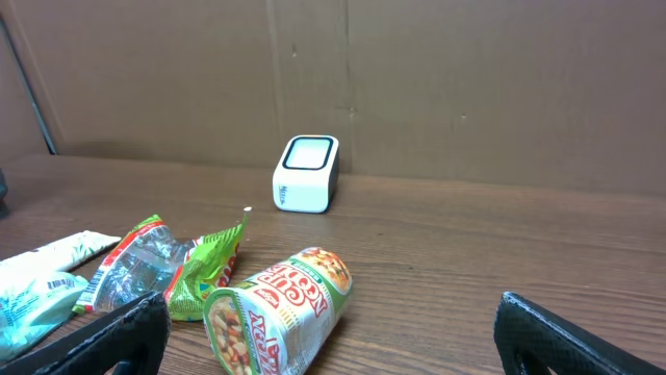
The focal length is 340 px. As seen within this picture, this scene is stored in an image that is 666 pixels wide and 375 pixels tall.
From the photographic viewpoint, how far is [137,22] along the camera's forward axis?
0.679 m

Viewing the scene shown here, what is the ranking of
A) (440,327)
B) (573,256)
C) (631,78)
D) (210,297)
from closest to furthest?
(210,297)
(440,327)
(573,256)
(631,78)

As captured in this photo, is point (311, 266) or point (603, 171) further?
point (603, 171)

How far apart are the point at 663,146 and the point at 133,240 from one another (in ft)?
2.390

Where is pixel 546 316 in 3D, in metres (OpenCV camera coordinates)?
(0.049, 0.029, 0.076)

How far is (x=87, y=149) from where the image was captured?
88.3 cm

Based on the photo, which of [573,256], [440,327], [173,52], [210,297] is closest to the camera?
[210,297]

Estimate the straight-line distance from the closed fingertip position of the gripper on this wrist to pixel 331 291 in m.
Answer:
0.195

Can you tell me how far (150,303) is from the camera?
0.283 feet

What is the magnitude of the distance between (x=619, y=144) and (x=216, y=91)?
708 millimetres

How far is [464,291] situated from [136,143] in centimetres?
79.7

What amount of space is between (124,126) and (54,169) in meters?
0.187

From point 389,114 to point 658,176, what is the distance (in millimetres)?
421

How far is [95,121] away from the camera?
32.82 inches

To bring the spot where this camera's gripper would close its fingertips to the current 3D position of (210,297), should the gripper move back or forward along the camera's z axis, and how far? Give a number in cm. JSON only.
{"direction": "forward", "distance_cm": 16.4}

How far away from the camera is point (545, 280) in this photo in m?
0.364

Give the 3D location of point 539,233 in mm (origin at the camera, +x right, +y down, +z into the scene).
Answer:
(279, 64, 446)

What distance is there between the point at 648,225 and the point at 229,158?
0.725m

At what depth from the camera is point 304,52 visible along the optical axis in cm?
59.9

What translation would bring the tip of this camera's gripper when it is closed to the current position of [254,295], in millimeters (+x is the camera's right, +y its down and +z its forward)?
(-54, 43, 146)

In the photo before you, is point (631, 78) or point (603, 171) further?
point (603, 171)

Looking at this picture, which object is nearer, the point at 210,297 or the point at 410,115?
the point at 210,297

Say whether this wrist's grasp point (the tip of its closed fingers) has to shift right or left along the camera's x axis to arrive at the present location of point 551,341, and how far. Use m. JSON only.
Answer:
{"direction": "right", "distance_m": 0.047}

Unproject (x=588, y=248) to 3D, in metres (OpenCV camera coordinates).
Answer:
(0.317, 0.077, 0.410)

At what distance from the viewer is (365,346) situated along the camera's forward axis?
30.3cm

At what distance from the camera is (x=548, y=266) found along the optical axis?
0.386 meters

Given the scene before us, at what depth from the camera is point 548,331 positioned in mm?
71
